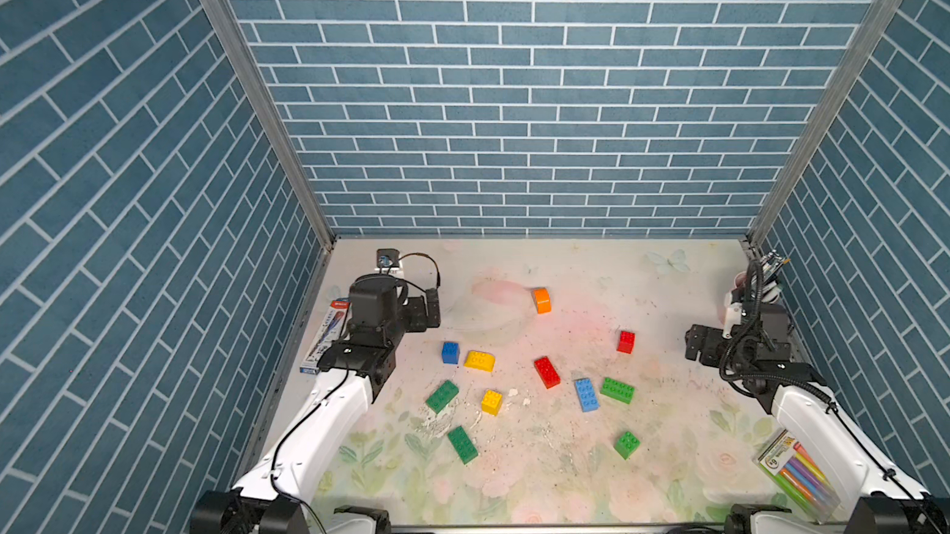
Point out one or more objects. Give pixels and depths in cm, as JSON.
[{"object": "green long lego", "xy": [459, 438], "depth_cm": 87.3}]
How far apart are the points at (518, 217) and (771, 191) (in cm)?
65.9
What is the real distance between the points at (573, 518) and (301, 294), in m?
0.845
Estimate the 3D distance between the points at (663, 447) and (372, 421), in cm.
58.1
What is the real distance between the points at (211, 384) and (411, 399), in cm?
35.7
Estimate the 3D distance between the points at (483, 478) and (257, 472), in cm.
47.6
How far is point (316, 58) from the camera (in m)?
0.896
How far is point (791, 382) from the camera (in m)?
0.590
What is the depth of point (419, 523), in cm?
79.2
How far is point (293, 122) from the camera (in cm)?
100.8
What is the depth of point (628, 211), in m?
1.201
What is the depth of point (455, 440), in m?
0.869
